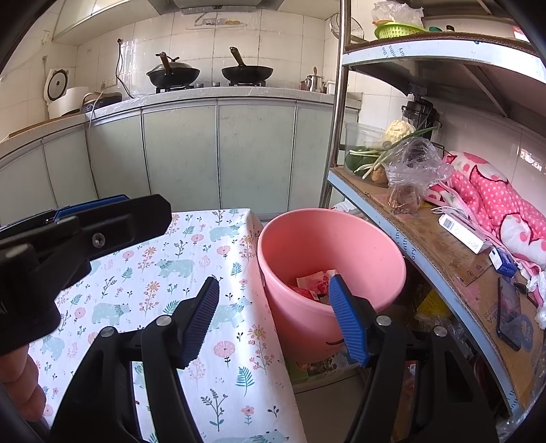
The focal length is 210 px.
- How far away does point column 174, row 114 sit from the point where this was shot? Tell me briefly.
- Roughly 32.9 inches from the viewpoint.
- Does point column 438, row 208 lie beyond 7 inches of the camera?
- yes
- Which one is more distant from the lens: point column 327, row 364 or point column 239, row 97? Tell me briefly.
- Probably point column 239, row 97.
- how far between point column 438, row 208 and point column 174, row 114
Tell me briefly.
- They're about 43.8 inches apart.
